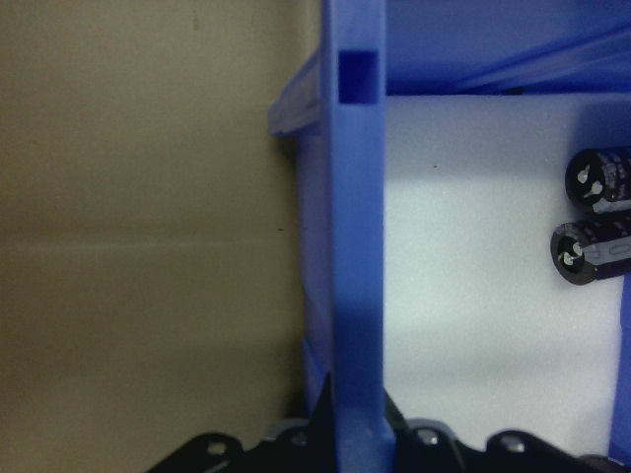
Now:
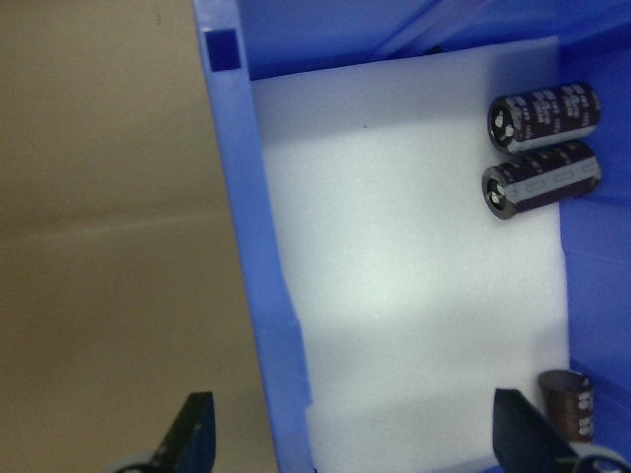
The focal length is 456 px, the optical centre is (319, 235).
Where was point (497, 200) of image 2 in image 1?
[570, 262]
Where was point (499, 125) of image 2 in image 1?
[582, 181]
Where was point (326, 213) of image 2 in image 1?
hidden
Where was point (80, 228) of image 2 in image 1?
[79, 242]
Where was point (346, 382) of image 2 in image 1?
hidden
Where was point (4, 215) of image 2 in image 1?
out of view
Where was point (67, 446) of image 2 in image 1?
out of view
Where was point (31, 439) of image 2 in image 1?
out of view
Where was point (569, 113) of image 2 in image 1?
out of view
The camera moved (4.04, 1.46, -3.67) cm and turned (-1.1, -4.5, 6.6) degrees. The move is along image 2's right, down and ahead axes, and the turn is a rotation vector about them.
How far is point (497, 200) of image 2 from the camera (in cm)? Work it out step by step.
Same point in image 1: (570, 262)
Lens distortion: small
Without the rotation = (570, 262) rotated by (1.1, 4.5, -6.6) degrees = (620, 222)
Parallax in x = 620 - 497 = 123 px
Pixels from centre = 620 - 319 = 301 px
Depth = (focal length * move right - pixels from centre * move ahead) / parallax = (456 * 4.04 - 301 * (-3.67)) / 123 = (1842.24 - (-1104.67)) / 123 = 2946.91 / 123 = 24.0 cm
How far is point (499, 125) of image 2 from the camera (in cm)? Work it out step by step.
Same point in image 1: (582, 181)
Lens distortion: small
Without the rotation = (582, 181) rotated by (1.1, 4.5, -6.6) degrees = (624, 136)
Parallax in x = 624 - 499 = 125 px
Pixels from centre = 624 - 319 = 305 px
Depth = (focal length * move right - pixels from centre * move ahead) / parallax = (456 * 4.04 - 305 * (-3.67)) / 125 = (1842.24 - (-1119.35)) / 125 = 2961.59 / 125 = 23.7 cm
